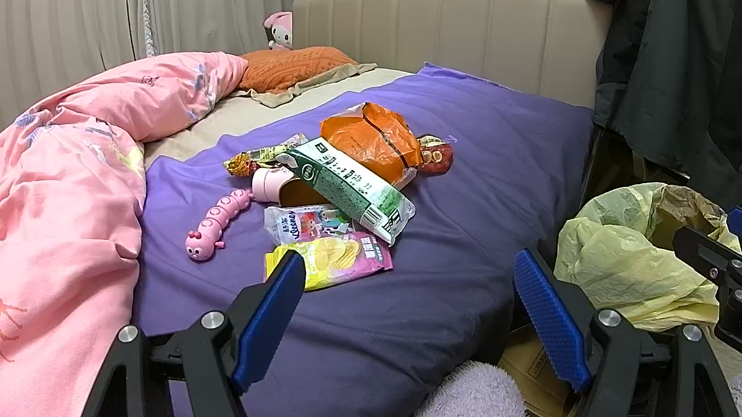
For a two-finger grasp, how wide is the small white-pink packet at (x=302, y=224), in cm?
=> 3.9
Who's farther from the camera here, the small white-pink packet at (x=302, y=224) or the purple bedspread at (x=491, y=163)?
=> purple bedspread
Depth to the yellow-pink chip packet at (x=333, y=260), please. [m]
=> 0.308
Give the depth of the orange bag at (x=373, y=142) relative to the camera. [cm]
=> 42.9
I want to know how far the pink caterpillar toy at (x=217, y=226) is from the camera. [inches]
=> 14.2
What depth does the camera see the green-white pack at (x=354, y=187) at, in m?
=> 0.358
